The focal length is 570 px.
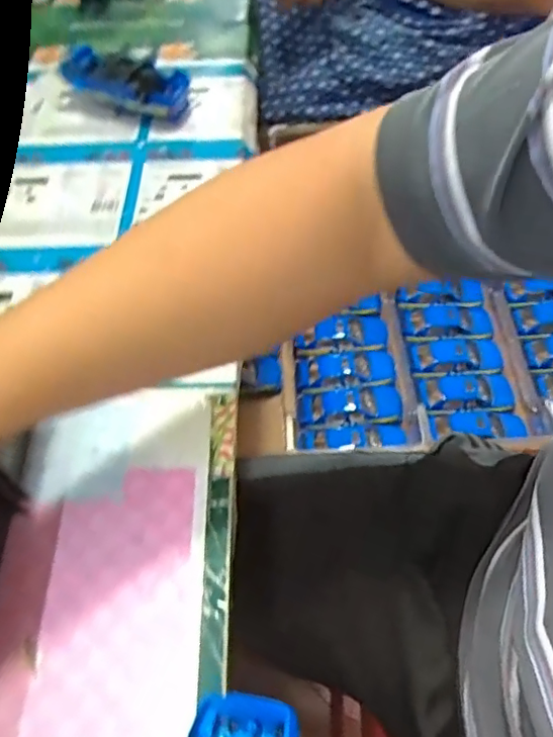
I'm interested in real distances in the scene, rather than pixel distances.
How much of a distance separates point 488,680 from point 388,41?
3.182 feet

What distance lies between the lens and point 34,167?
0.59 metres

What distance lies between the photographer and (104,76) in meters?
0.64

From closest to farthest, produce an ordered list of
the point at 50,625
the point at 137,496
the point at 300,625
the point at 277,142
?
the point at 50,625 → the point at 137,496 → the point at 300,625 → the point at 277,142

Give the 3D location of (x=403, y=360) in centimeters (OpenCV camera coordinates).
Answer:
(16.6, -1.0, 74.5)

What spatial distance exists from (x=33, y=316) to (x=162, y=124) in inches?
16.38

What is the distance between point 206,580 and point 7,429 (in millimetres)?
150

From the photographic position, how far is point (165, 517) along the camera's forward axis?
36.6 cm

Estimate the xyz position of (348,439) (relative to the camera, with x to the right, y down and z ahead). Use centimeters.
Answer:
(8.7, 8.6, 69.1)

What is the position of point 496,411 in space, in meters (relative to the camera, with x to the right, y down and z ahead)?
(0.272, 0.054, 0.705)

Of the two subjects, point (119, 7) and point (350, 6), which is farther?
point (350, 6)

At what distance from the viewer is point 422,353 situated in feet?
2.55

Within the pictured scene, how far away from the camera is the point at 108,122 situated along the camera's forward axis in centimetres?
62.1

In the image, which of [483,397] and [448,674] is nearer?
[448,674]

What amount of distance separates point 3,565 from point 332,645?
0.25 meters

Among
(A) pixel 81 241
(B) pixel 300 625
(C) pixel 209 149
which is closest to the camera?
(B) pixel 300 625

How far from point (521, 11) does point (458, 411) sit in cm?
53.7

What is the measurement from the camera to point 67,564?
35.0 centimetres

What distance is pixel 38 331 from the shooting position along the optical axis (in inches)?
10.50

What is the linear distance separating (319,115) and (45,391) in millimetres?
924

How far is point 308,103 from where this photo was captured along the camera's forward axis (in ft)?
3.41

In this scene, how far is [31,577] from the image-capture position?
0.35 meters

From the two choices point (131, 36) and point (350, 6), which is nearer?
point (131, 36)
